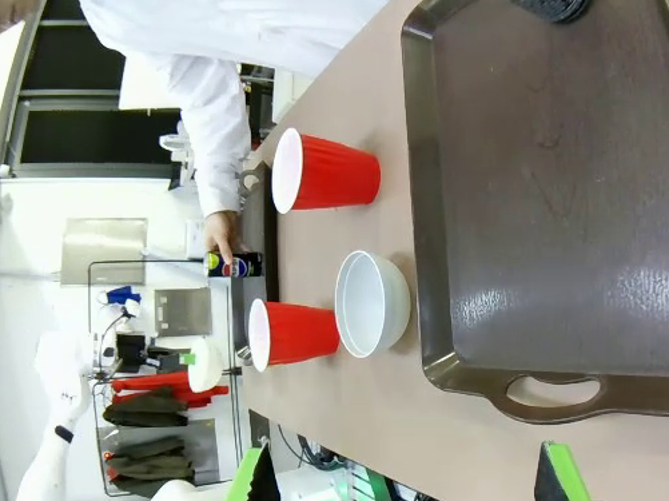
Checking: how far is the white bowl near x=358, y=303 from my camera right now? Answer in inches. Round it. Tell me briefly. About 22 inches from the camera.
How far would I have to move to get from the red cup near x=317, y=173 to the white bowl near x=358, y=303 in a straight line? Answer in inches. Round it. Tell me briefly. Close to 6 inches.
Can I get the width of the red cup near x=317, y=173? Answer in inches. Round it. Tell me briefly. Around 3 inches across.
How far away from the viewer does the red cup near x=317, y=173 sit? Answer in inches. Round it. Tell me briefly. Estimated at 20 inches.
